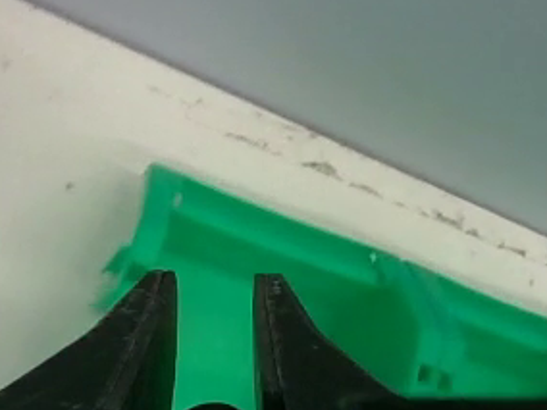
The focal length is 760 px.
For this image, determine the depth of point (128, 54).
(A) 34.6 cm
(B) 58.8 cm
A
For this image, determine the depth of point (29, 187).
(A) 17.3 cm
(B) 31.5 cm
B
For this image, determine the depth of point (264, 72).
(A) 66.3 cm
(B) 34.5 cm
B
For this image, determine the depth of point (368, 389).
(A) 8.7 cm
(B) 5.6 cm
A
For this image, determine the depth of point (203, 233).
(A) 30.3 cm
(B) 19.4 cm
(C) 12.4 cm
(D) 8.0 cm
A
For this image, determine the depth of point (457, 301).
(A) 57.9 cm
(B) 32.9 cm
B
